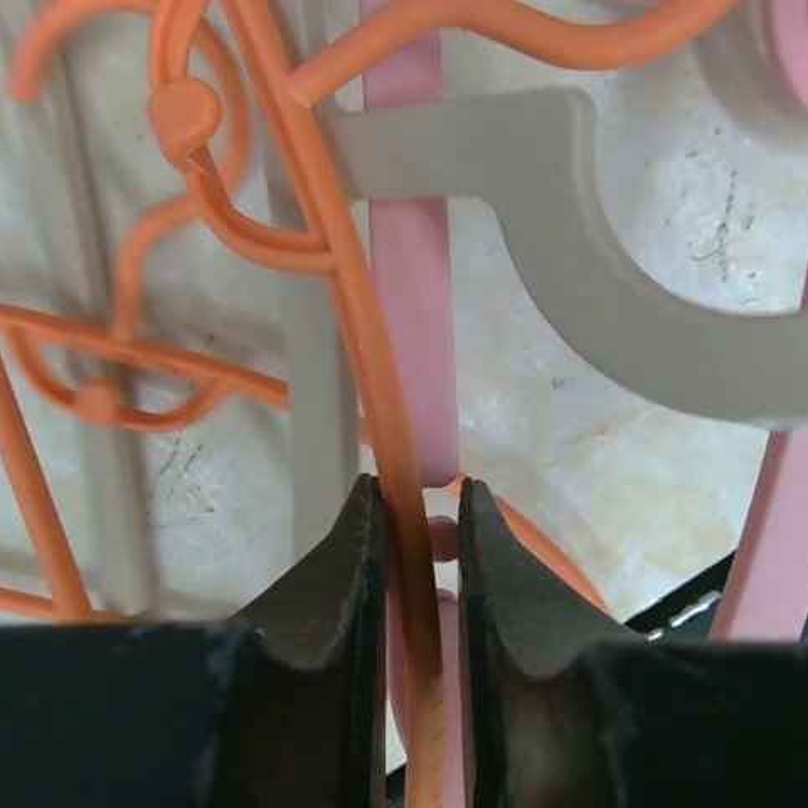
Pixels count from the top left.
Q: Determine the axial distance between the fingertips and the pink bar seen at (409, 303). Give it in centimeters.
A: The pink bar seen at (409, 303) is 2.5 cm ahead.
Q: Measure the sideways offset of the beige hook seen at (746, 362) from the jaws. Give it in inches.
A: Maybe 1.8 in to the right.
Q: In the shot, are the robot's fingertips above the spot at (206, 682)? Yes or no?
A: Yes.
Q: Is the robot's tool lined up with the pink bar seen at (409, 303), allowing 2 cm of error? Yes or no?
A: No
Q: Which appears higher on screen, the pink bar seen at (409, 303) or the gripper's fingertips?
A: In the image, the pink bar seen at (409, 303) appears higher than the gripper's fingertips.
